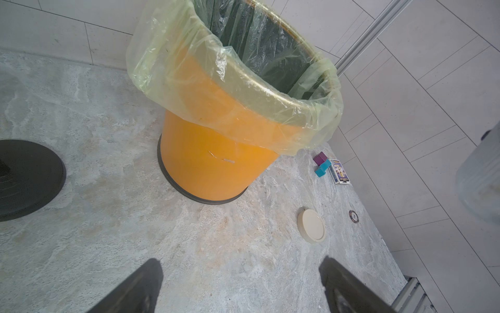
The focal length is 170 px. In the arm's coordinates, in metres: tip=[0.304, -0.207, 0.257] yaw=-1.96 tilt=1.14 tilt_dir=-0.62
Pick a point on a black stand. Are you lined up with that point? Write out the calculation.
Black stand: at (40, 171)
Where the gripper would land if it went straight down: (173, 285)
Offset right in the image ≈ -0.219 m
Offset up in the image ≈ 0.128 m
Image right, in the arm's axes = (cos(yaw), sin(yaw)) = (cos(-1.96), sin(-1.96)) = (-0.379, -0.925)
Image up, in the arm's axes = (-sin(yaw), cos(yaw)) = (0.925, -0.379)
Move = offset right · image right + offset up · image up = -0.219 · (-0.379, -0.925) + 0.128 · (0.925, -0.379) = (0.201, 0.154) m
Target = tip + move = (0.304, -0.207) + (0.201, 0.154) = (0.505, -0.053) m
Length of the move = √(0.201² + 0.154²) = 0.253 m
Lined up (within 0.02 m)? 0.253 ≥ 0.02, so no
